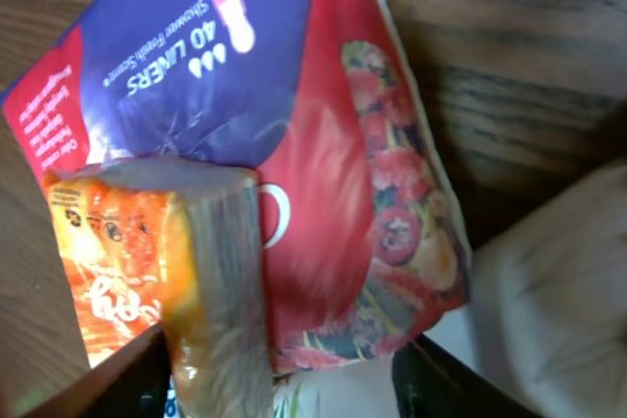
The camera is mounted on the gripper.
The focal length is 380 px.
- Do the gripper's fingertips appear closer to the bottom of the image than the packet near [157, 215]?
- Yep
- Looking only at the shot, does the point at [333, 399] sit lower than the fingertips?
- Yep
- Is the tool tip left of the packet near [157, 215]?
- Nope
